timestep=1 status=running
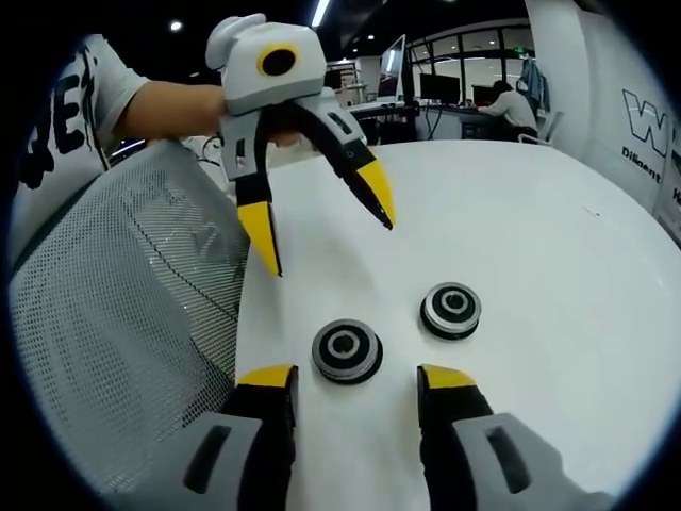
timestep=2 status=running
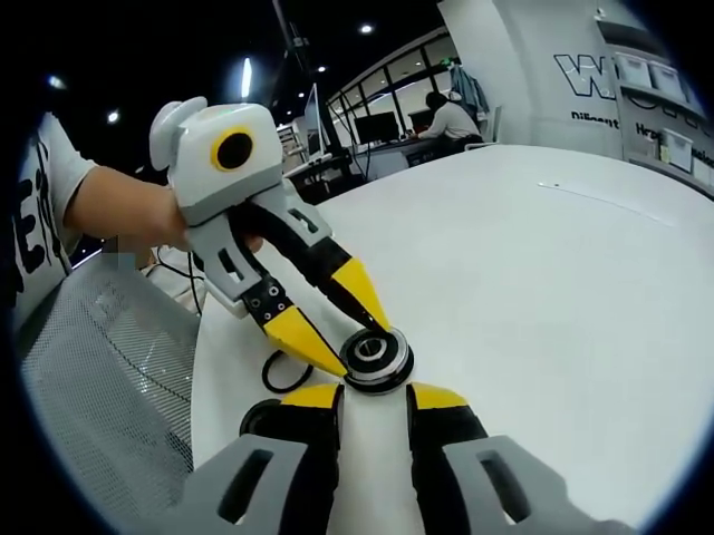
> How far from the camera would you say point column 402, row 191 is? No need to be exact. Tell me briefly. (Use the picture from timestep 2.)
It's about 19 inches away.
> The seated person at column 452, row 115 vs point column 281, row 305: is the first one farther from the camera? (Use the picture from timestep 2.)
yes
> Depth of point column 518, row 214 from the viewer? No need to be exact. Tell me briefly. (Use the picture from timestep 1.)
Looks like 10 inches.
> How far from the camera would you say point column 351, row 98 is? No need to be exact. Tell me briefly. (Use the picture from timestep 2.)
I'd say 146 inches.
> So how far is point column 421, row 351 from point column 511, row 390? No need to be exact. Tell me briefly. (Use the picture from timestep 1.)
Estimated: 3 inches.
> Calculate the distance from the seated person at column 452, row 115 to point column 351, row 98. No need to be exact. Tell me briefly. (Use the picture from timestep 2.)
Straight line: 127 inches.
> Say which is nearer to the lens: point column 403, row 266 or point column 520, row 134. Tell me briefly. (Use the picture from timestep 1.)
Point column 403, row 266, by the look of it.
